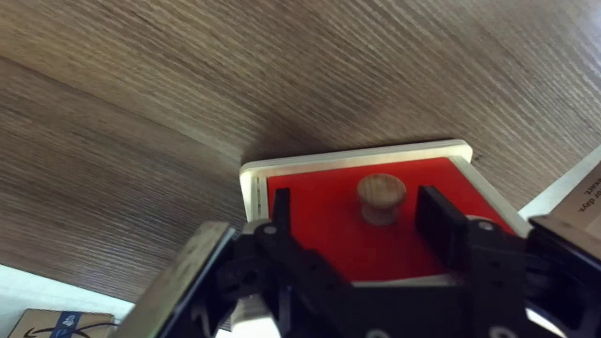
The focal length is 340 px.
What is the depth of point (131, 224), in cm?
24.4
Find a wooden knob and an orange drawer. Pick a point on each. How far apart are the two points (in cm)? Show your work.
Wooden knob: pixel (381, 190), depth ~ 17.2 cm
Orange drawer: pixel (338, 229), depth ~ 17.0 cm
Difference in the image plane ~ 2.9 cm
Depth difference = 17.2 - 17.0 = 0.2 cm
Distance = sqrt(difference in the image plane**2 + depth difference**2) = sqrt(2.9**2 + 0.2**2) = 2.9 cm
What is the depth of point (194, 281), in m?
0.094
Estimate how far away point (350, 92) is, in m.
0.205
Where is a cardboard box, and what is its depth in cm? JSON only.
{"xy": [44, 320], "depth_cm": 105.5}
